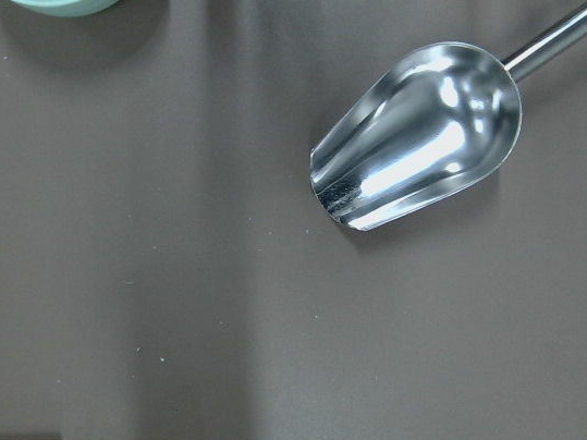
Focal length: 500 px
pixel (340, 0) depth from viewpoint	38.7 centimeters.
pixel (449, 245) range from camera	37.1 centimeters.
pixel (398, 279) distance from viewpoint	36.9 centimeters.
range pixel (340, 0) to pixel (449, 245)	20.2 centimeters.
